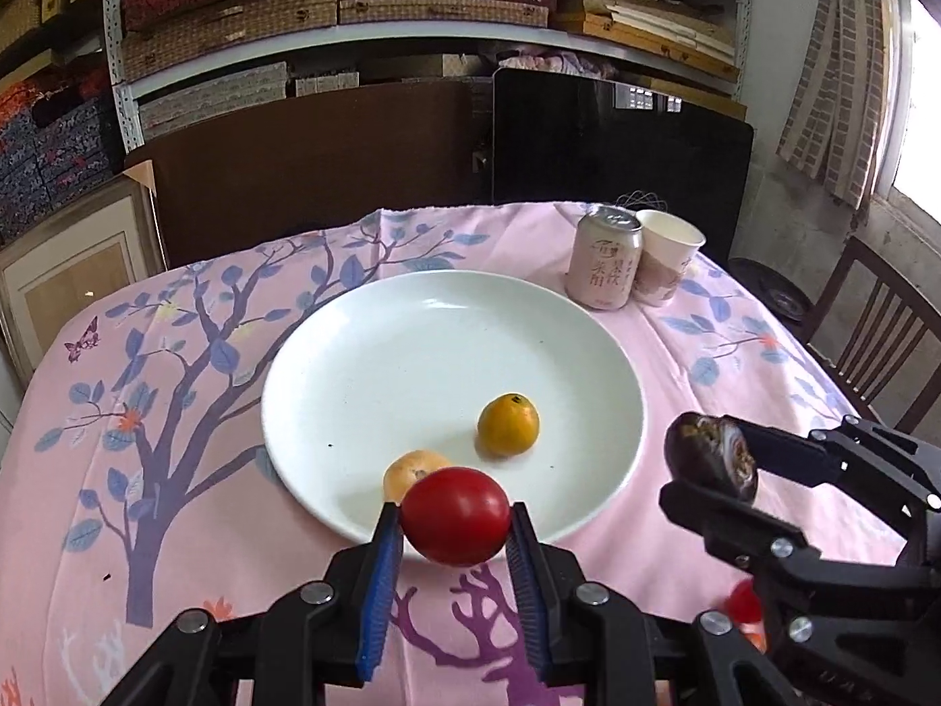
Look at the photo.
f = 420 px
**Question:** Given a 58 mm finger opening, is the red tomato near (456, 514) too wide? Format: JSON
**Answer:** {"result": false}

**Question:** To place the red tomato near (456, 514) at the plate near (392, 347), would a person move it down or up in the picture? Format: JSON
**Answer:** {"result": "up"}

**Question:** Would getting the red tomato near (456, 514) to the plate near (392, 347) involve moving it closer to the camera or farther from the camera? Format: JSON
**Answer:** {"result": "farther"}

